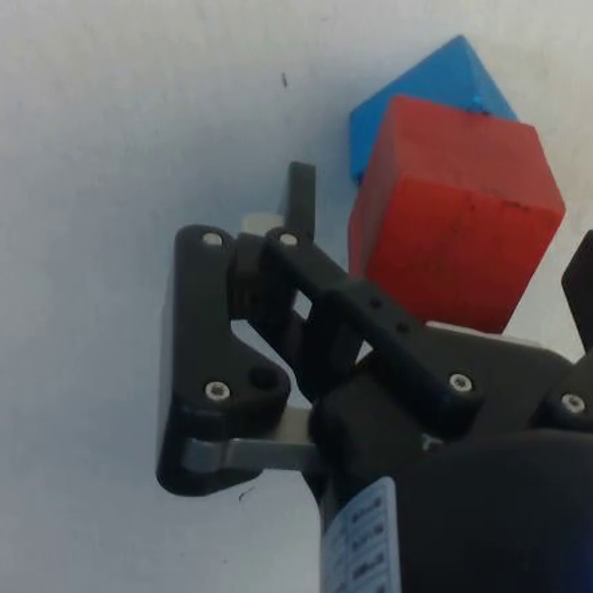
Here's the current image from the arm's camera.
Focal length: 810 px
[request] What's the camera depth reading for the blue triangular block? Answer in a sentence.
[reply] The distance between the camera and the blue triangular block comes out to 10.8 inches.
